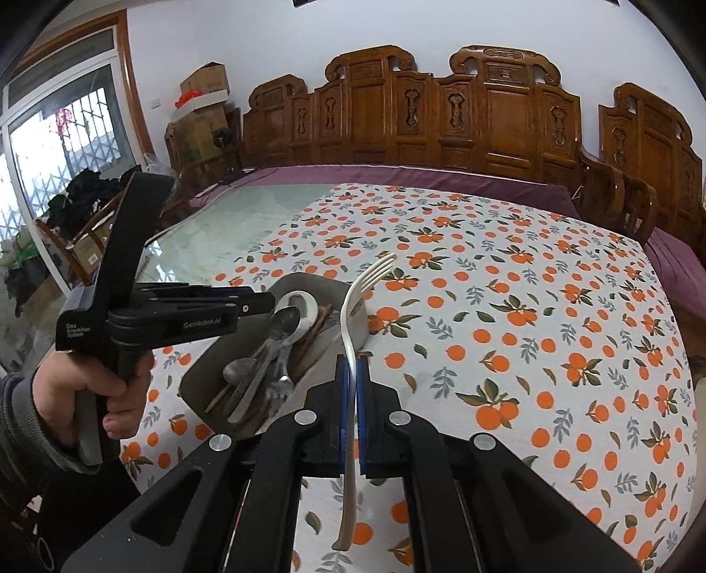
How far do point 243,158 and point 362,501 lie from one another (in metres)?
2.209

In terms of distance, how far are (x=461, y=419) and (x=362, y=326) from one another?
0.463 ft

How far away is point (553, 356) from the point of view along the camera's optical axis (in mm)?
242

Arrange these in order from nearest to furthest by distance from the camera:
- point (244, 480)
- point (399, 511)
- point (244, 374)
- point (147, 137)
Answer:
point (244, 480) → point (399, 511) → point (244, 374) → point (147, 137)

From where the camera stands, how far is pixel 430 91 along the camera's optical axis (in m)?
0.970

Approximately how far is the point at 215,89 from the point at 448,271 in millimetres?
2247

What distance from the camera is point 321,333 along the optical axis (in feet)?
1.063

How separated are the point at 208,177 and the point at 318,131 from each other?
33.31 inches

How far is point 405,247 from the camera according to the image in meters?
0.441

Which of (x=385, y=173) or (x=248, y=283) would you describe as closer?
(x=248, y=283)

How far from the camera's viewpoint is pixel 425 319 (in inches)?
12.59

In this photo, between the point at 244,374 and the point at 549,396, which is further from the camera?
the point at 244,374

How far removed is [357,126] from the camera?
1.246 m

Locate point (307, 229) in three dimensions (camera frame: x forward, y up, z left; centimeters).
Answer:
(54.9, 14.2, 9.1)

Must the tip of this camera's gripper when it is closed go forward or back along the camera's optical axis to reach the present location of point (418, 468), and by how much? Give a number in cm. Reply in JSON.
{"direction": "back", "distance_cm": 7.1}

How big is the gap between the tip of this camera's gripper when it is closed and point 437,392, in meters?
0.155

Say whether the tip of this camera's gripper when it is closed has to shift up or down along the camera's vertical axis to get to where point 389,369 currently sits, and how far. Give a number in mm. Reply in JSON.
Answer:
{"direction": "down", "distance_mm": 39}

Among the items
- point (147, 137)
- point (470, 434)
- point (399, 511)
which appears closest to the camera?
point (399, 511)

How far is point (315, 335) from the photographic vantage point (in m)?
0.324

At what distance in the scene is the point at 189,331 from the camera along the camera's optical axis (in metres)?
0.134

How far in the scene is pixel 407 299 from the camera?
351mm

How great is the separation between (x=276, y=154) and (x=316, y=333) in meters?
1.705

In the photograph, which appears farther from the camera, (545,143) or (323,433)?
(545,143)

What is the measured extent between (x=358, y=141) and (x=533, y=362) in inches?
54.71

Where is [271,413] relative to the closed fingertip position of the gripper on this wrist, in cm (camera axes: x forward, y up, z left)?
(11.9, -8.0, 8.2)

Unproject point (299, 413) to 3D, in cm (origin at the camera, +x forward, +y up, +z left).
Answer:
(8.1, -3.8, 1.7)

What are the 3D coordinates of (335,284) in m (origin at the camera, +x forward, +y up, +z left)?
(0.319, 0.015, 0.019)
